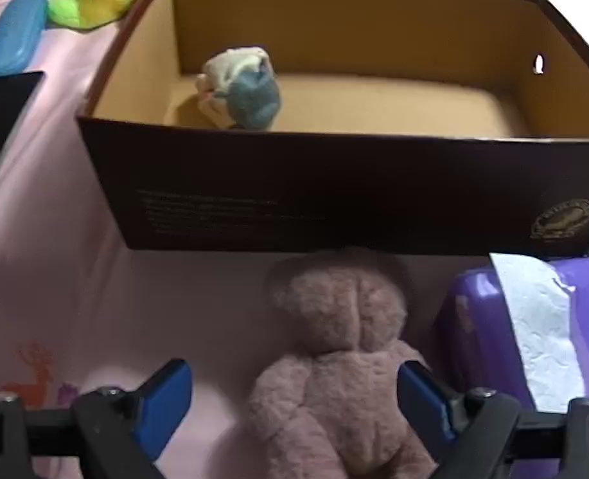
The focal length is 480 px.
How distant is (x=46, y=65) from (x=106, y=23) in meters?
0.10

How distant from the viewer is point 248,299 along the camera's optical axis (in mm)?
280

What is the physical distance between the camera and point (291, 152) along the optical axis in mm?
213

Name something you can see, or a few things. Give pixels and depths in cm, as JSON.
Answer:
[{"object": "purple tissue pack", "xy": [561, 332], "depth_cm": 18.9}, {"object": "brown cardboard box", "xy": [367, 204], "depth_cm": 24.8}, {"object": "pink plush bear", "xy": [341, 371], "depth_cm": 20.8}, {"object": "blue case", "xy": [11, 35], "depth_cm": 43.0}]

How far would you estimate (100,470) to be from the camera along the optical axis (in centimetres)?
6.6

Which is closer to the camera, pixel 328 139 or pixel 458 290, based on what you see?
pixel 328 139

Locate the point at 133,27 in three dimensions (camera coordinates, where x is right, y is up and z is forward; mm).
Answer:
(-106, 140, 281)

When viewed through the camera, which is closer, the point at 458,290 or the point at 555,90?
the point at 458,290

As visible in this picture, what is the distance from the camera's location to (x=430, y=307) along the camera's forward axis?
0.907 feet

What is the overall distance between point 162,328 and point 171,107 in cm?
20.4

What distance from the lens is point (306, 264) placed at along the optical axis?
0.23 metres

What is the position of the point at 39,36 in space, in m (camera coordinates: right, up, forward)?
(-0.298, 0.238, 0.465)

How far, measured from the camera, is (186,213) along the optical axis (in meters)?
0.26

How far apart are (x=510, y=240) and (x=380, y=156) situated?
0.12 meters

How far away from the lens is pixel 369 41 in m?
0.39

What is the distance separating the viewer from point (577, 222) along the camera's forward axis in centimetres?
26.5

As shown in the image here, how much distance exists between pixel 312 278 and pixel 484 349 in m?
0.09
